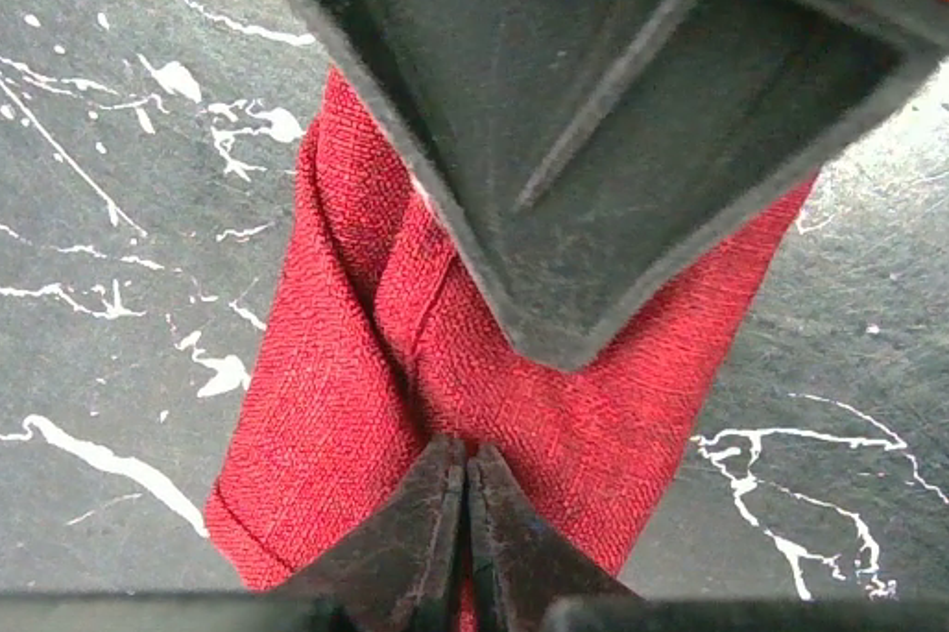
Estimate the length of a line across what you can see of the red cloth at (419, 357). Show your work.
Real span ≈ 8.0 cm
Endpoints: (268, 318), (691, 429)
Apparent span = sqrt((691 - 268)^2 + (429 - 318)^2) = 437 px
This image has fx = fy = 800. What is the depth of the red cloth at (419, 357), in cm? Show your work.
Distance = focal length * real span / apparent span = 800 * 8.0 / 437 = 14.6 cm
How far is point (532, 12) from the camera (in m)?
0.09
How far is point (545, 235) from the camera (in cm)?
11.0
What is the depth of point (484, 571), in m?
0.09
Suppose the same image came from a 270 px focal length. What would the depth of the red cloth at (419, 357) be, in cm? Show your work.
Distance = focal length * real span / apparent span = 270 * 8.0 / 437 = 4.9 cm
